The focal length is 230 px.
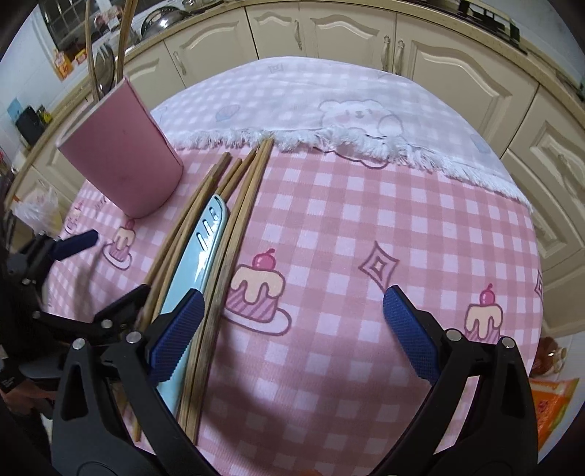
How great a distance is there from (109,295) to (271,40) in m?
1.150

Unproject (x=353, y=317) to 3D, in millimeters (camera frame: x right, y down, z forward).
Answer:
(34, 52, 118)

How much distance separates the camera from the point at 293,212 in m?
0.155

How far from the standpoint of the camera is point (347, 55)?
601mm

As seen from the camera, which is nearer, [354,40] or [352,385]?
[352,385]

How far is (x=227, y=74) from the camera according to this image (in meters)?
0.284

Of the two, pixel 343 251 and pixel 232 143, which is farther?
pixel 232 143

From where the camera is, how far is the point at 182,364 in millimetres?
112

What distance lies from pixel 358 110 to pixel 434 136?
77mm

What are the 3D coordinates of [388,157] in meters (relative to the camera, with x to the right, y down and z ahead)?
(0.075, -0.054, 0.163)

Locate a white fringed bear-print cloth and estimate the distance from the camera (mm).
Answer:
(347,109), 195 mm

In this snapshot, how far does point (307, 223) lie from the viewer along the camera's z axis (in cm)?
15.0

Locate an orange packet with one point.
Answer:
(551, 406)

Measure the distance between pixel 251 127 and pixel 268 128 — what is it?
0.018 metres

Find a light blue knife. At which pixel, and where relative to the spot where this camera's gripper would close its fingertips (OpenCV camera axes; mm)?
(199,256), offset (-66, -15, 14)

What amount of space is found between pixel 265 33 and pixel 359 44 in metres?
0.542

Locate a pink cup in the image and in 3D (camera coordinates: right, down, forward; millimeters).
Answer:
[122,164], at (-131, -46, 130)

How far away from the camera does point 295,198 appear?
16.0 cm

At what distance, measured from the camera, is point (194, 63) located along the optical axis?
2.635 ft

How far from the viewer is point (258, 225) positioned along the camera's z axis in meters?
0.155

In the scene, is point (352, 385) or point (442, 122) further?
point (442, 122)
